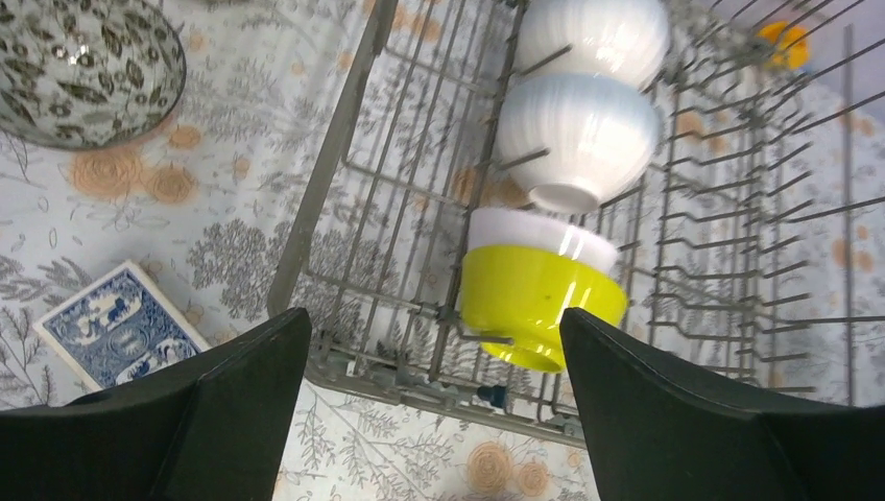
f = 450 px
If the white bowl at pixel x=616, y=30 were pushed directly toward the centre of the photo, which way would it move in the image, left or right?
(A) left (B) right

(A)

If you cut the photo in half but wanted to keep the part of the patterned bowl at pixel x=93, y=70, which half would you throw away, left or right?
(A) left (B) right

(B)

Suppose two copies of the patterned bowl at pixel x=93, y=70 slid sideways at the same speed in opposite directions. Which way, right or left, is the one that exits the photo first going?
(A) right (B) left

(B)

